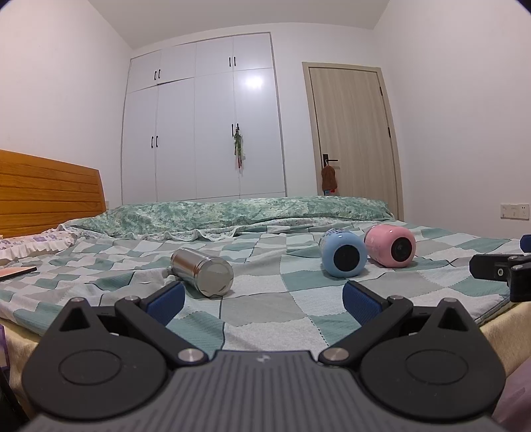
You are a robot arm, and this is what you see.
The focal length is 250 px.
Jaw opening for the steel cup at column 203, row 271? ~5.7 centimetres
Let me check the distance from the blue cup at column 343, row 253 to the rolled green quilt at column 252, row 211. ~81.1 centimetres
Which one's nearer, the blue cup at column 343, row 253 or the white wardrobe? The blue cup
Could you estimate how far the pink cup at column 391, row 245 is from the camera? ~41.3 centimetres
